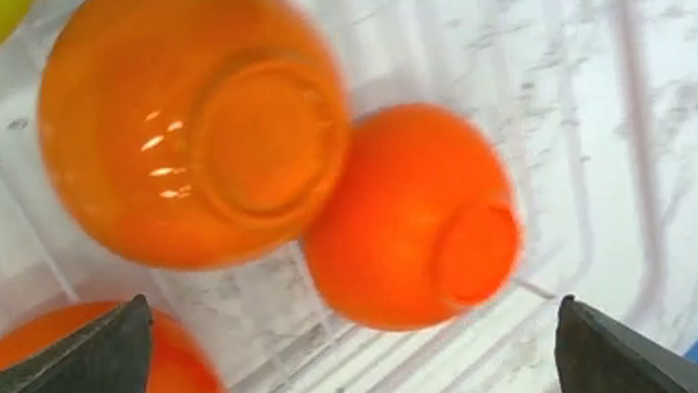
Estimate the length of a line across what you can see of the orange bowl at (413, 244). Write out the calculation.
True size ~ 10.0 cm
Edge pixels: (375, 326), (468, 124)
Apparent size = sqrt((468 - 375)**2 + (326 - 124)**2) = 222 px
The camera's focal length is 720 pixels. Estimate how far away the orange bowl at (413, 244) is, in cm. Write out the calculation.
Depth = focal length * true size / apparent size = 720 * 10.0 / 222 = 32.4 cm
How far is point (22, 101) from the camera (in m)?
0.259
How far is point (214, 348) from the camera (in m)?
0.332
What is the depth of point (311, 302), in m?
0.360
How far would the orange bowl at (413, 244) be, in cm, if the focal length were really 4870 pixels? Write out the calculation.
Depth = focal length * true size / apparent size = 4870 * 10.0 / 222 = 219.4 cm
